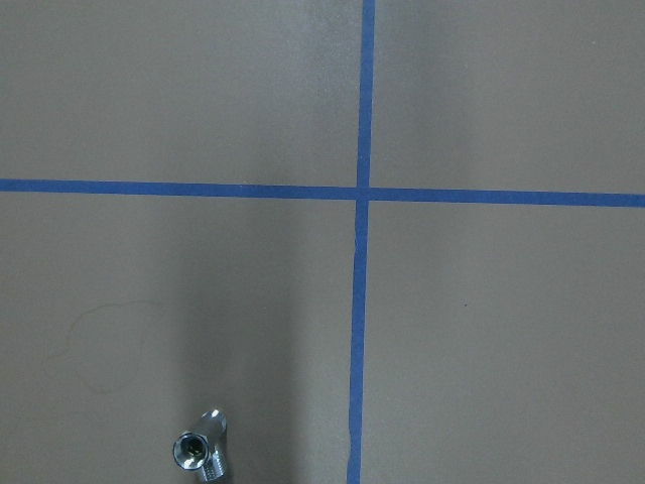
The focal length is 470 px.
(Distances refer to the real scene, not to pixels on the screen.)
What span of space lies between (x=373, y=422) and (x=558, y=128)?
269mm

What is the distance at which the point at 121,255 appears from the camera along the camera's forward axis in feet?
1.214

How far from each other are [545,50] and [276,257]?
0.870ft

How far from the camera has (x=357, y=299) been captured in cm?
36.1

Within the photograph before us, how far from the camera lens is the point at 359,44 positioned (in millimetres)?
368

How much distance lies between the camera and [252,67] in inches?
14.60

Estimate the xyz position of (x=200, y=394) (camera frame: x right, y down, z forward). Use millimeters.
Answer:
(-96, 121, 364)

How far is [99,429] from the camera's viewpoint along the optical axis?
366mm

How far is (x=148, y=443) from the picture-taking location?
0.364m

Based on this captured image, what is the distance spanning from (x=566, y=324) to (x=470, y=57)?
0.719 ft

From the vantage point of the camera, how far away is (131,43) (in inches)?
14.79

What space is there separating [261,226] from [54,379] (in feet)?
0.672

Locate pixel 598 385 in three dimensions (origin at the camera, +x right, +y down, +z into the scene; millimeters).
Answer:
(210, 111, 352)

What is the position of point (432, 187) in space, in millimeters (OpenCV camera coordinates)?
(86, -41, 362)

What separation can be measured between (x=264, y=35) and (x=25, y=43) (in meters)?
0.197

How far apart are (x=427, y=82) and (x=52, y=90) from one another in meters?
0.302

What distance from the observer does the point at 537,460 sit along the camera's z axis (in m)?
0.352

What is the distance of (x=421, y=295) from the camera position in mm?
360
